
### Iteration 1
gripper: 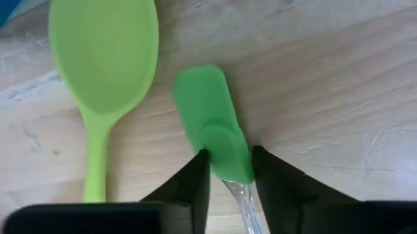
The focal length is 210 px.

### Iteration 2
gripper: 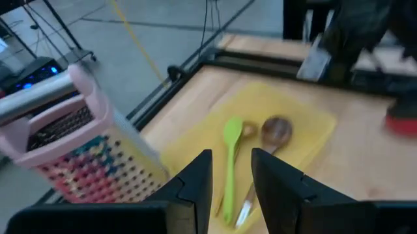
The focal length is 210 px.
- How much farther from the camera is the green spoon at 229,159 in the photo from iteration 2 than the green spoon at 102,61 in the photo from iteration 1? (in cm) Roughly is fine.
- 31 centimetres
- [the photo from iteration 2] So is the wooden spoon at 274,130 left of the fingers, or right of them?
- Right
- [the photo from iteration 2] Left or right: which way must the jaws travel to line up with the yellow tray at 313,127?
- Right
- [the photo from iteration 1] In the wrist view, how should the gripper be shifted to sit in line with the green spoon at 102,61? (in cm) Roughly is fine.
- 6 centimetres left; 5 centimetres up
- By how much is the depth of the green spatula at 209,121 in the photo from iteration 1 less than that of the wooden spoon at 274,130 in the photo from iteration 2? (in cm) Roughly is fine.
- 31 centimetres
